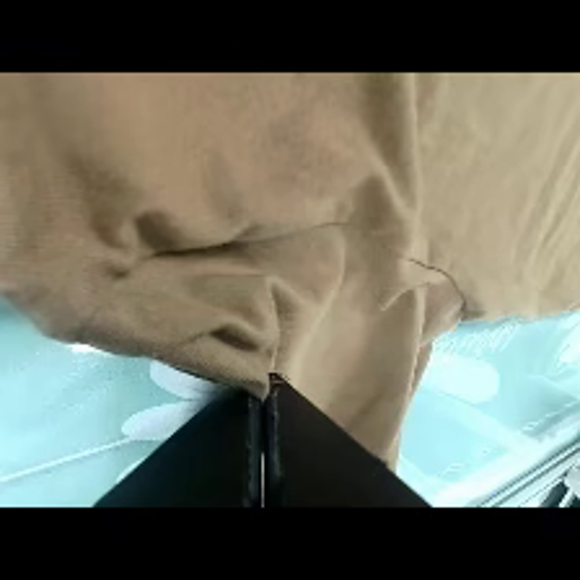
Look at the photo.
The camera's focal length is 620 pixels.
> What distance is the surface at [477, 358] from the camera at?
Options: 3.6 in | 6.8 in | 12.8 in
12.8 in
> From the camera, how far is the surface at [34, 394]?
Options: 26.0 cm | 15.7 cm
15.7 cm
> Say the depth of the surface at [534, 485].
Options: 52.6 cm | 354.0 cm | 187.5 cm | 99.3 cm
52.6 cm
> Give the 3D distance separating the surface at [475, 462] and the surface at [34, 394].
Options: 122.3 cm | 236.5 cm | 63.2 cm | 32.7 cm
32.7 cm
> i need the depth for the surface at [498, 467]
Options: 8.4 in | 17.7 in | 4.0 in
17.7 in
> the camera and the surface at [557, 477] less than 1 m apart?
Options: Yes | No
Yes
